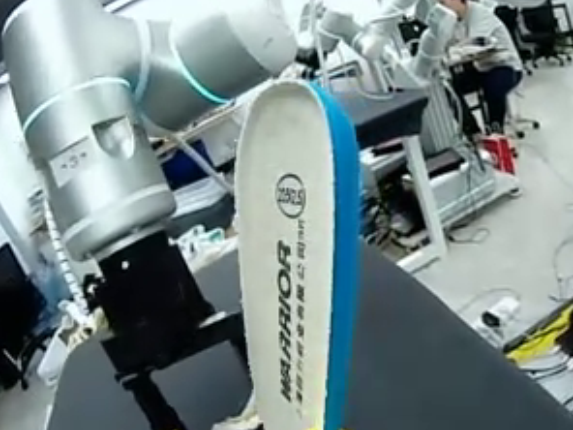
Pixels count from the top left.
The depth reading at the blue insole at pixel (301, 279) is 0.11 m.
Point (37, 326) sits 2.98 m from the camera.
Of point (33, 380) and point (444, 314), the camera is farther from point (33, 380).
